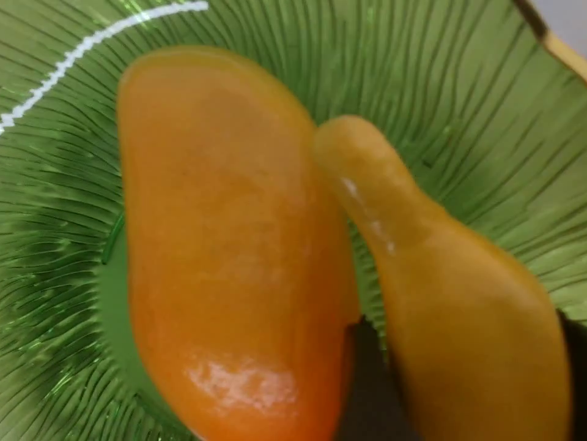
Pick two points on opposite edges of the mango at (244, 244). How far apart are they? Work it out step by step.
Physical size ~ 6.0 cm
Endpoints: (126, 251), (349, 238)
Apparent size = sqrt((349 - 126)**2 + (251 - 238)**2) = 223 px
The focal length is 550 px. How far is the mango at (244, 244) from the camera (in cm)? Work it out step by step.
Depth = focal length * physical size / apparent size = 550 * 6.0 / 223 = 14.8 cm
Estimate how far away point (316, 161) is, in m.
0.130
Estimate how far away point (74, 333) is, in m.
0.218
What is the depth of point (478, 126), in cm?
14.9
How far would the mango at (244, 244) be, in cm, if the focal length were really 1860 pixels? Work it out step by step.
Depth = focal length * physical size / apparent size = 1860 * 6.0 / 223 = 50.0 cm
